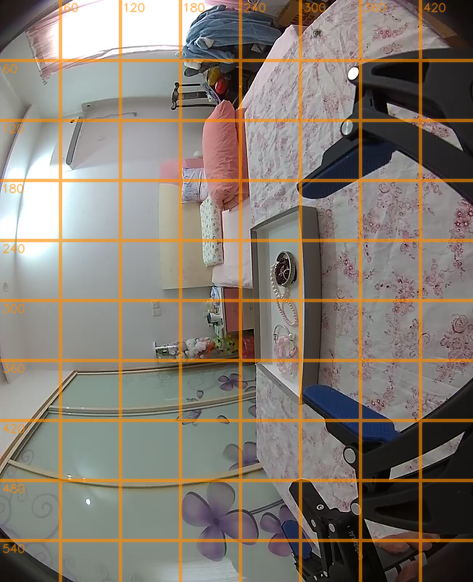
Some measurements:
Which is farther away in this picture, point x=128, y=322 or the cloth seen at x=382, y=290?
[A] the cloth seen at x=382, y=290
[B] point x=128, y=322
[B] point x=128, y=322
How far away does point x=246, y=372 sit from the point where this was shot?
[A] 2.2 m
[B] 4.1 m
[A] 2.2 m
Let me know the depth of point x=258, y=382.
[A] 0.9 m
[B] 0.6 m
[B] 0.6 m
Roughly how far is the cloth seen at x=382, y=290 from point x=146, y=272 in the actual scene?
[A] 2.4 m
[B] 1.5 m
[A] 2.4 m
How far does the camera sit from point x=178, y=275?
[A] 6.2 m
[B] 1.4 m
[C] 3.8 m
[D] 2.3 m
[D] 2.3 m
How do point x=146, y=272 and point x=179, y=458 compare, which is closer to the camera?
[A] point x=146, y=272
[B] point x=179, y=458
[B] point x=179, y=458
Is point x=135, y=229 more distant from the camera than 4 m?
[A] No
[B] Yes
[A] No
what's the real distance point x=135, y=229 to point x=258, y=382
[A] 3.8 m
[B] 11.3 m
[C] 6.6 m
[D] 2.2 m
[D] 2.2 m
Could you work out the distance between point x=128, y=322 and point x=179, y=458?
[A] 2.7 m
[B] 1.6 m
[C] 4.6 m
[B] 1.6 m
